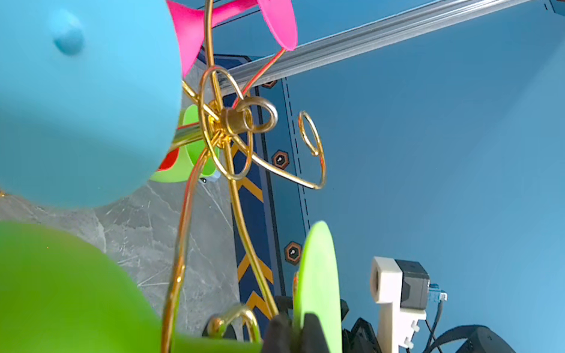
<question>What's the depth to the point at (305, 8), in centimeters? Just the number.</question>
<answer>79.6</answer>
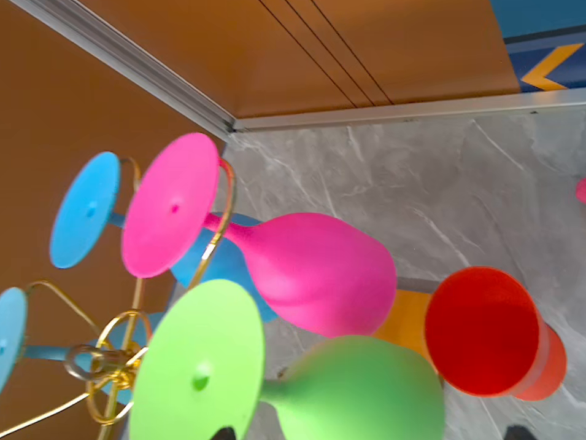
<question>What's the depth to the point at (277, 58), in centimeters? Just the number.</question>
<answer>64.7</answer>
